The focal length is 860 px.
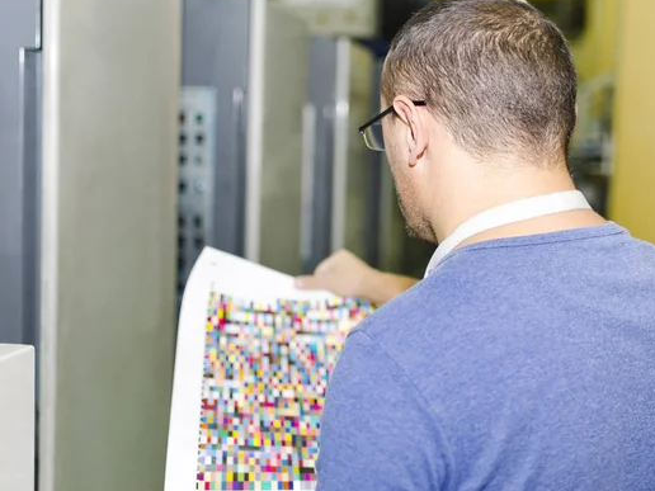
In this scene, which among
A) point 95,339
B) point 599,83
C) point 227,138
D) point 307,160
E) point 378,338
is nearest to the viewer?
point 378,338

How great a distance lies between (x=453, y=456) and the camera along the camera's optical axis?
75cm

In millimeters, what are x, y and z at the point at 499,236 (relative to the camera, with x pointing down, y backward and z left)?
(-9, -854, -171)

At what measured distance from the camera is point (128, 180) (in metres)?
1.25

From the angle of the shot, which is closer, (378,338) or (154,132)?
(378,338)

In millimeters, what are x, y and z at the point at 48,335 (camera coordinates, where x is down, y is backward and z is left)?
(107, -1020, 330)

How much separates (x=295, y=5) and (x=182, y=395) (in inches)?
135

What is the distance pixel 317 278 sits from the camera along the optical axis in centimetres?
135

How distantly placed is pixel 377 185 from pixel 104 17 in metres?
2.10

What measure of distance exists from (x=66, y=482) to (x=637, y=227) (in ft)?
7.17

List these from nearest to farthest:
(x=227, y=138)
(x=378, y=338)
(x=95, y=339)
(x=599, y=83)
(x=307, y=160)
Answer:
(x=378, y=338)
(x=95, y=339)
(x=227, y=138)
(x=307, y=160)
(x=599, y=83)

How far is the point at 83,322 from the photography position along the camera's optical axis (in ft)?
3.64

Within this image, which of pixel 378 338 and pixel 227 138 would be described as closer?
pixel 378 338

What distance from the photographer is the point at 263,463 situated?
3.50 feet

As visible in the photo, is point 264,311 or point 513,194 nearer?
point 513,194

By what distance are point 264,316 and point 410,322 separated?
0.50 m

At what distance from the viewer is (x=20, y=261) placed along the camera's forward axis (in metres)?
1.01

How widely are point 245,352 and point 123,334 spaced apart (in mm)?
201

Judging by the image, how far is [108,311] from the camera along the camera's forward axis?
3.92ft

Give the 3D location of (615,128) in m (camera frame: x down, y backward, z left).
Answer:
(-0.43, -3.20, -1.07)

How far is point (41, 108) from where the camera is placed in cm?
100

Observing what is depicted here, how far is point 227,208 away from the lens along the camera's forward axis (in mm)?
1750

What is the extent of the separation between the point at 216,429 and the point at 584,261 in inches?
20.1
